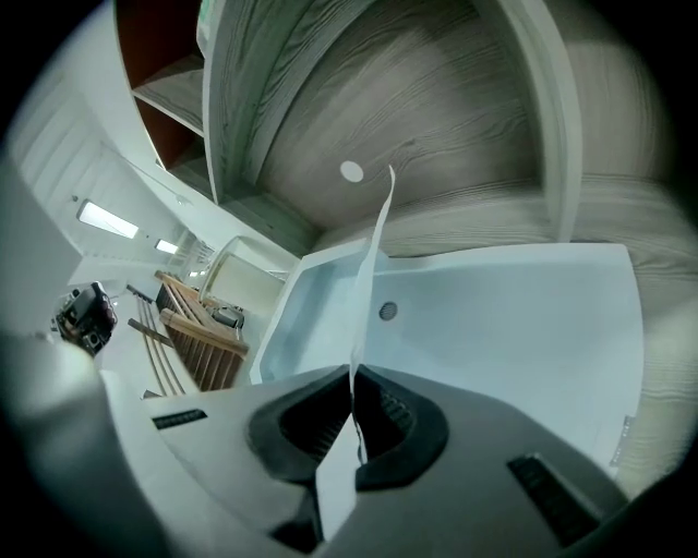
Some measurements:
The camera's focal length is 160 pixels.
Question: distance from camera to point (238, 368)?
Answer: about 196.7 cm

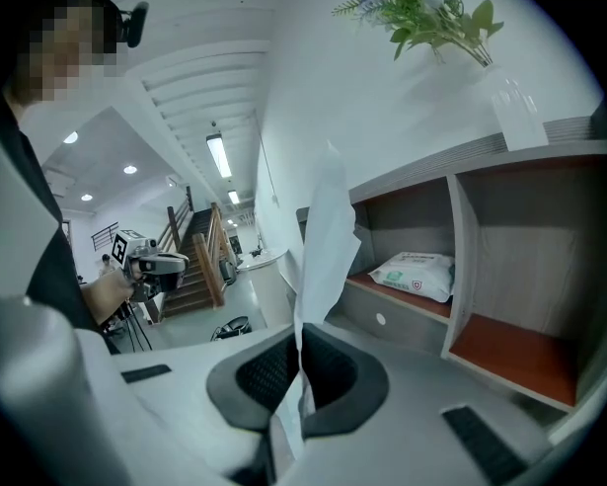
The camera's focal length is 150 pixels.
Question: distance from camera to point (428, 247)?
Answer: about 28.9 cm

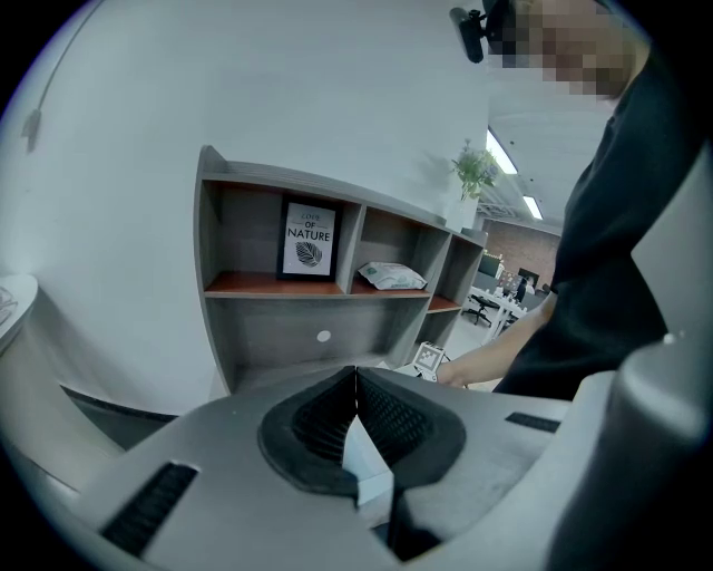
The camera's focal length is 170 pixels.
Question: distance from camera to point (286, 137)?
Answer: about 30.3 cm

